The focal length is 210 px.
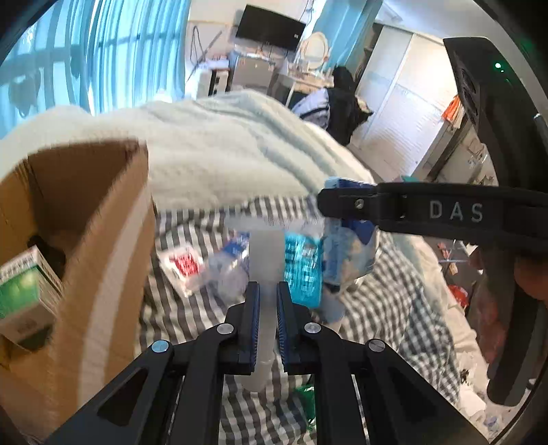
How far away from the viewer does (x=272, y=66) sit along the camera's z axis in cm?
155.3

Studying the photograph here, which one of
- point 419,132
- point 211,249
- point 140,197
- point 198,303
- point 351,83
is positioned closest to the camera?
point 140,197

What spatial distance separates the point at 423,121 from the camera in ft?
5.02

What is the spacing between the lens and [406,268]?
345mm

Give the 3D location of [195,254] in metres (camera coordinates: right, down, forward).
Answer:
(-0.100, 0.029, 0.281)

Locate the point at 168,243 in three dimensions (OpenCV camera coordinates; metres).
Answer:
(-0.141, 0.014, 0.279)

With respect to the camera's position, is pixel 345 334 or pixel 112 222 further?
pixel 345 334

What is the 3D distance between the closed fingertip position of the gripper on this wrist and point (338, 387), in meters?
0.09

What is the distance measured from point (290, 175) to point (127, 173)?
0.34 m

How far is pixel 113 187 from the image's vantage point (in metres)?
0.12

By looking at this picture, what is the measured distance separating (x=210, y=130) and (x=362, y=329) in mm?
555

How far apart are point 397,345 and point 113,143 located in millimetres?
488

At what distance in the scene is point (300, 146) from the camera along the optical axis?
1.721 feet

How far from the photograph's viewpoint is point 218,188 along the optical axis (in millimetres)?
346

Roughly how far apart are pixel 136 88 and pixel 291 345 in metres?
2.42

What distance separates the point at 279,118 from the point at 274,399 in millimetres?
659

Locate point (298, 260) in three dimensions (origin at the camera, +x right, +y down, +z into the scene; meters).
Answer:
(0.040, 0.034, 0.265)

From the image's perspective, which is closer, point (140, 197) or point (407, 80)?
point (140, 197)

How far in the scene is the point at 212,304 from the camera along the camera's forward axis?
249 millimetres

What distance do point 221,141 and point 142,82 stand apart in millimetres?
1948

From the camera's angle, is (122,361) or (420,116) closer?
(122,361)

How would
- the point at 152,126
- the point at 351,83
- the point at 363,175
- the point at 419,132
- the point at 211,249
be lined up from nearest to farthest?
the point at 211,249 → the point at 152,126 → the point at 363,175 → the point at 419,132 → the point at 351,83

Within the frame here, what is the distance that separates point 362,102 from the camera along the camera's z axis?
1.52 m

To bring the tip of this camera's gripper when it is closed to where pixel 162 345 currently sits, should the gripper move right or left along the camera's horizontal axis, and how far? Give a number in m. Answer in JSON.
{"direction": "left", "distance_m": 0.039}

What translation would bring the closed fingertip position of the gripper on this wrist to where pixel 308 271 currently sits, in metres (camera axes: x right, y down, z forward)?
(0.052, 0.014, 0.128)

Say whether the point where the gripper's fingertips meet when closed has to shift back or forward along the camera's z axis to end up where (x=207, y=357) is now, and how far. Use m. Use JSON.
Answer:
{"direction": "back", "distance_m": 0.072}

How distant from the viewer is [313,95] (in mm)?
1573
